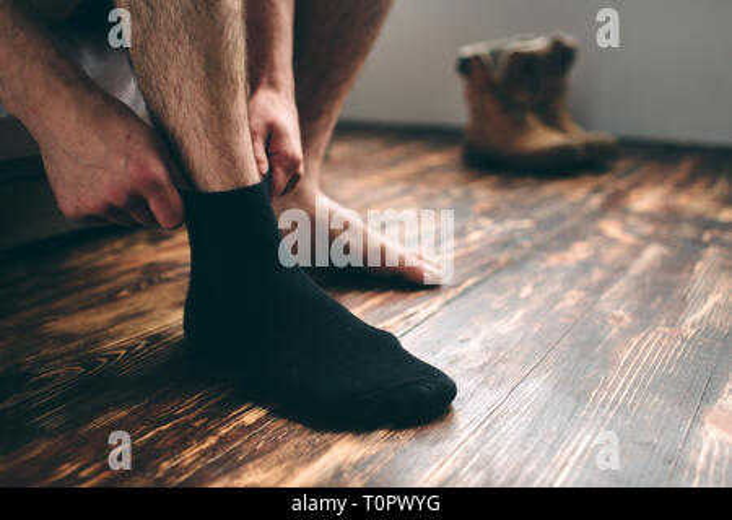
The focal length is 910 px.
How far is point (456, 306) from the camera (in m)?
0.929
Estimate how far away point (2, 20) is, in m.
0.748
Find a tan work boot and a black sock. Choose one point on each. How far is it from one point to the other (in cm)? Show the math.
Tan work boot: at (511, 109), depth ≈ 176.9 cm
Black sock: at (291, 324), depth ≈ 75.9 cm
Offset in the image plane ≈ 49.1 cm
Depth offset = 176.9 − 75.9 = 101.0 cm
Straight-line distance = √(offset in the image plane² + depth offset²) = √(49.1² + 101.0²) = 112.3 cm
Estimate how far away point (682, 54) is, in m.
1.902
